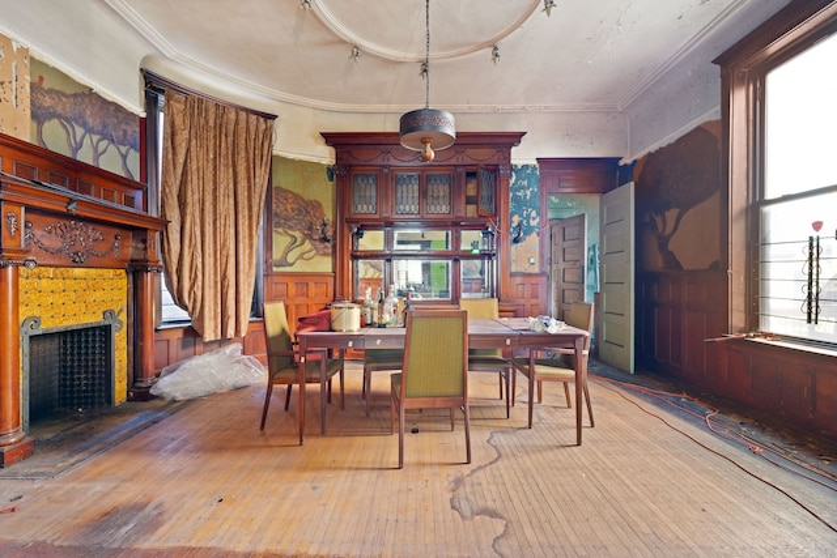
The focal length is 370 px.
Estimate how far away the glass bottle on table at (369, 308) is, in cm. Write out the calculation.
Edge pixels: (370, 286), (367, 325)
Physical size ~ 31.0 cm
Apparent size = sqrt((370 - 367)**2 + (325 - 286)**2) = 39 px
Depth = focal length * physical size / apparent size = 370 * 31.0 / 39 = 294.1 cm
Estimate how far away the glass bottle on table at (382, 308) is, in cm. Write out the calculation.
Edge pixels: (382, 289), (382, 327)
Physical size ~ 28.6 cm
Apparent size = 327 - 289 = 38 px
Depth = focal length * physical size / apparent size = 370 * 28.6 / 38 = 278.5 cm
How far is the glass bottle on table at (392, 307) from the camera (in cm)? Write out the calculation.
Edge pixels: (392, 284), (392, 326)
Physical size ~ 31.6 cm
Apparent size = 326 - 284 = 42 px
Depth = focal length * physical size / apparent size = 370 * 31.6 / 42 = 278.4 cm
